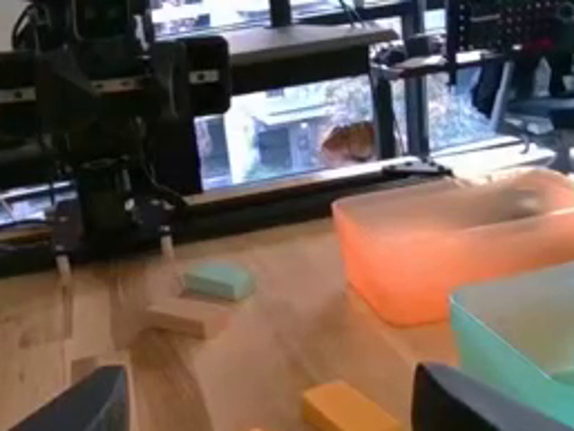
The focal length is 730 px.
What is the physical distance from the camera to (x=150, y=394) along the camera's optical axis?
463mm

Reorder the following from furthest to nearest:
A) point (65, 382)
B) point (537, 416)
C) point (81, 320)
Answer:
point (81, 320) → point (65, 382) → point (537, 416)

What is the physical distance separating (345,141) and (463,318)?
11.453 feet

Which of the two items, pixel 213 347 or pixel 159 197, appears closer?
pixel 213 347

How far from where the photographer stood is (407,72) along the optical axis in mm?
2473

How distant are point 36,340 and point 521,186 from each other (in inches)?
16.77

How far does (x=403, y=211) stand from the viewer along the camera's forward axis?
0.631 metres

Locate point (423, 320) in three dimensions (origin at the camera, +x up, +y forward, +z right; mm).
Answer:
(-76, 527, 96)

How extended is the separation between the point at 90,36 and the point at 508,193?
1.222ft

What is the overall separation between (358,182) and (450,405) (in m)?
0.746

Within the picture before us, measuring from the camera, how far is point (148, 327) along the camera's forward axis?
562 millimetres

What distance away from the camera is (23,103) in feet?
1.759

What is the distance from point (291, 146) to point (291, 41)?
8.496 ft

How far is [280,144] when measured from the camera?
3818mm

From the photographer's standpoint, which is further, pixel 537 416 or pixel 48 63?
pixel 48 63

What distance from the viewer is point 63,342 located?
55.0 centimetres

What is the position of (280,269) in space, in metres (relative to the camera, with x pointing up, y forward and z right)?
(-0.049, 0.654, -0.007)

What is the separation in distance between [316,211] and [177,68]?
274 millimetres

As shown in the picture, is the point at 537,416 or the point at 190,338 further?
the point at 190,338

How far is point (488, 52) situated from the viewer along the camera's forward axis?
2510 millimetres

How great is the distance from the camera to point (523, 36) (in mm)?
2521

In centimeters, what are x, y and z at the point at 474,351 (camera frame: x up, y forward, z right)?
(-7.3, 39.5, 9.9)

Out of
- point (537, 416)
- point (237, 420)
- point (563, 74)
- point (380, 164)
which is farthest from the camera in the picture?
point (563, 74)
